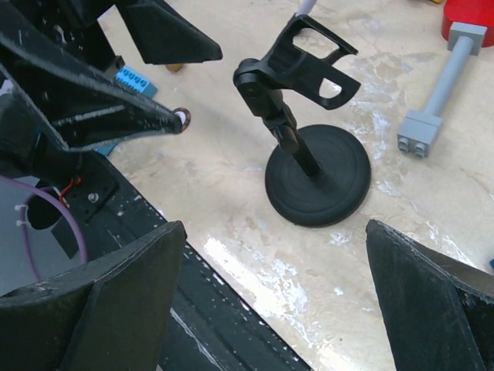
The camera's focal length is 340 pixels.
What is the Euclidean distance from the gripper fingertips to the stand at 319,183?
21.5 centimetres
